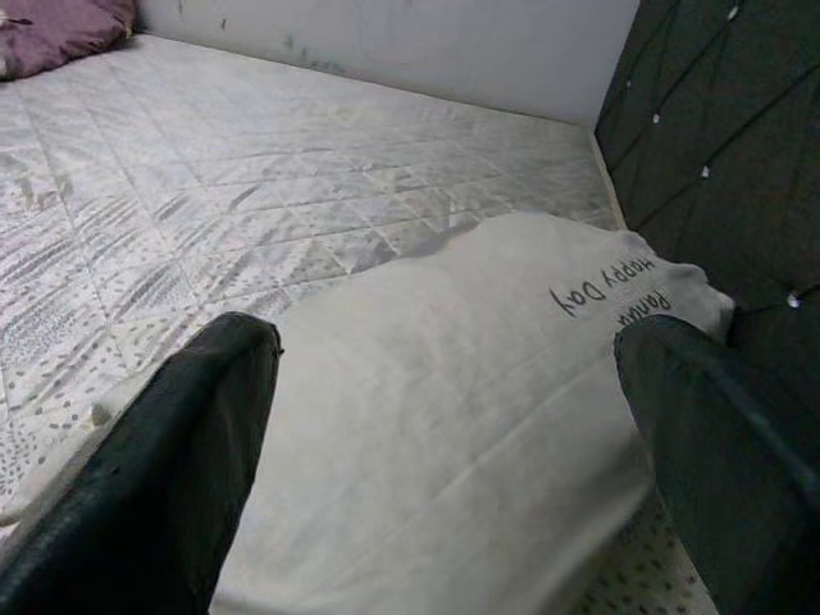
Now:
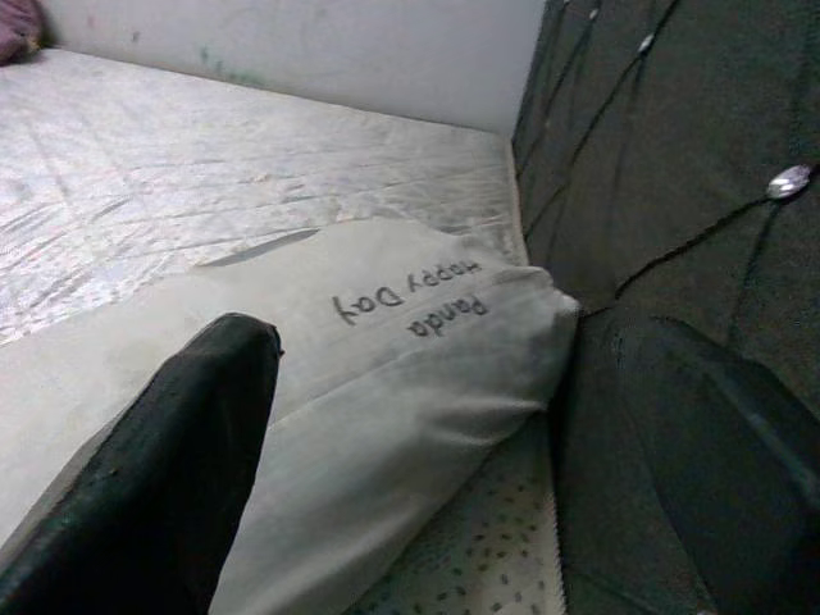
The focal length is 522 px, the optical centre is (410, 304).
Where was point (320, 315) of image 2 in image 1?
[545, 307]
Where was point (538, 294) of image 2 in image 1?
[700, 290]
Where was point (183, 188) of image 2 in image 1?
[302, 176]
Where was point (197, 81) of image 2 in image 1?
[283, 68]
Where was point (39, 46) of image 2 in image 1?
[132, 32]
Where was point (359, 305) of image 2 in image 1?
[573, 298]
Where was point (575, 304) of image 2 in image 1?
[730, 301]
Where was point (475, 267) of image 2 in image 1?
[649, 264]
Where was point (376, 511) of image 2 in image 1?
[624, 485]
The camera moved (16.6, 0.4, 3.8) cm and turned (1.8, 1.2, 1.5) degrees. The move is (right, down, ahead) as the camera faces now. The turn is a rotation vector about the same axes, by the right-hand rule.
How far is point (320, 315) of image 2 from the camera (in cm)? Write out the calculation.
Same point in image 1: (545, 307)
Lens distortion: small
Without the rotation = (545, 307) rotated by (-1.8, -1.2, -1.5) degrees = (534, 320)
Parallax in x = 534 - 320 = 214 px
Pixels from centre = 534 - 410 = 124 px
Depth = (focal length * move right - pixels from centre * move ahead) / parallax = (522 * 16.6 - 124 * 3.8) / 214 = (8665.2 - 471.2) / 214 = 8194 / 214 = 38.3 cm
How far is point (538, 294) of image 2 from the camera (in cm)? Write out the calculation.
Same point in image 1: (700, 290)
Lens distortion: small
Without the rotation = (700, 290) rotated by (-1.8, -1.2, -1.5) degrees = (685, 299)
Parallax in x = 685 - 538 = 147 px
Pixels from centre = 685 - 410 = 275 px
Depth = (focal length * move right - pixels from centre * move ahead) / parallax = (522 * 16.6 - 275 * 3.8) / 147 = (8665.2 - 1045) / 147 = 7620.2 / 147 = 51.8 cm
